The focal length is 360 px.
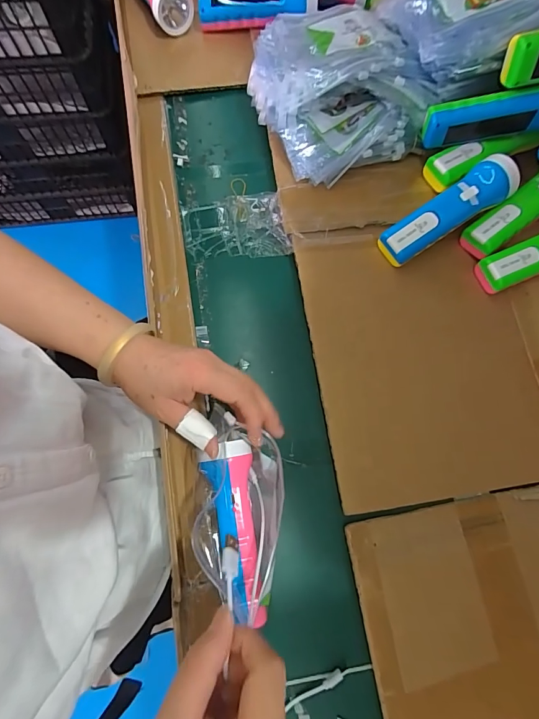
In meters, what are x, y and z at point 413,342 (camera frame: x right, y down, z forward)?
(0.164, -0.019, 0.411)

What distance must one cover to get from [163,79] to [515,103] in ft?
1.613

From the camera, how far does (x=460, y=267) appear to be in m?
0.433

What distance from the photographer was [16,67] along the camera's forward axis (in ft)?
2.547

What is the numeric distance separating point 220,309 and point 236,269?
0.183ft

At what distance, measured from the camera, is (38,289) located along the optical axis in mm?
306

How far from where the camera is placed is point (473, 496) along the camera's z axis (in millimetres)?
375

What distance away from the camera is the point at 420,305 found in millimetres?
422

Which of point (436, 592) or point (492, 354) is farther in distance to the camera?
point (492, 354)

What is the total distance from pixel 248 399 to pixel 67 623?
0.611 feet

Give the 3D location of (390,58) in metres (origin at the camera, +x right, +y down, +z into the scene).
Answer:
(0.136, -0.338, 0.408)

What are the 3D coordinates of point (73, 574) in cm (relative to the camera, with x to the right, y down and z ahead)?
(-13.4, 14.6, 24.1)

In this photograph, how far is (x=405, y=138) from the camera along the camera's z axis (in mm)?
443

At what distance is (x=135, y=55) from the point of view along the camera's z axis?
56.8cm

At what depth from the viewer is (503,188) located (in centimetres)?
41.0

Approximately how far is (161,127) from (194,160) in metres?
0.068

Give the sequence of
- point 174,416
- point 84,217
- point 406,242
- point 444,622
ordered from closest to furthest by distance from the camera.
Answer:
1. point 174,416
2. point 444,622
3. point 406,242
4. point 84,217

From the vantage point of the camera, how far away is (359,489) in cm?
36.5

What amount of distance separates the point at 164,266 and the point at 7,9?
726 mm

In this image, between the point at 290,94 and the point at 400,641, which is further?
the point at 290,94

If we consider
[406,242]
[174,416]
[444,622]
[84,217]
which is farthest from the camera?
[84,217]

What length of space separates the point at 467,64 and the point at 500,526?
0.489 m

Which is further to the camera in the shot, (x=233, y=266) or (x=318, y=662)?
(x=233, y=266)
